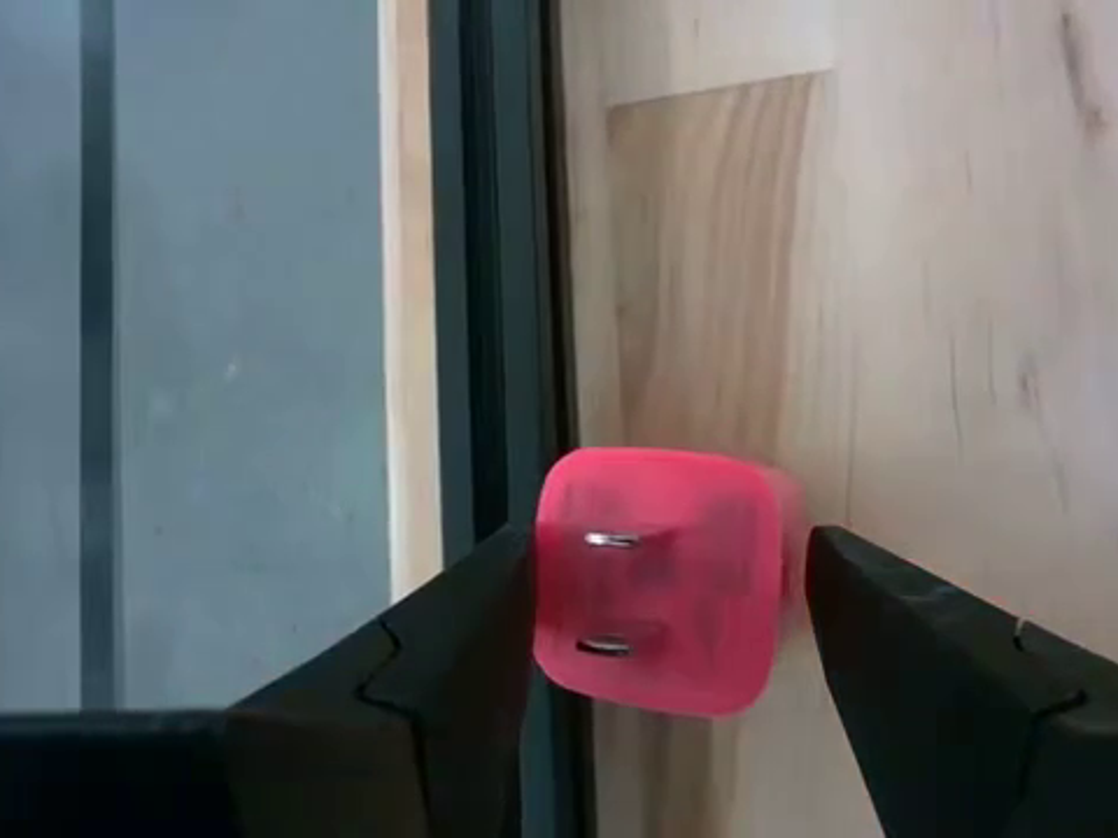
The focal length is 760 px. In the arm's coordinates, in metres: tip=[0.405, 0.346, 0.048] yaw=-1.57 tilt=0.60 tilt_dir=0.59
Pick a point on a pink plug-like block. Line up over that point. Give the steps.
Pink plug-like block: pixel (660, 585)
Going straight down, the gripper lands at: (677, 557)
Error right in the image: about 0.003 m
Error up in the image: about -0.002 m
Image right, in the arm's axes = (cos(yaw), sin(yaw)) = (cos(-1.57), sin(-1.57)) = (0.001, -1.000)
Image up, in the arm's axes = (-sin(yaw), cos(yaw)) = (1.000, 0.001)
Move = error right * image right + error up * image up = 0.003 * (0.001, -1.000) + (-0.002) * (1.000, 0.001) = (-0.002, -0.003) m
New position = tip + move = (0.405, 0.346) + (-0.002, -0.003) = (0.403, 0.343) m
Distance to move = sqrt((-0.002)^2 + (-0.003)^2) = 0.004 m
Lined up before the move (within 0.02 m)? 0.004 < 0.02, so yes
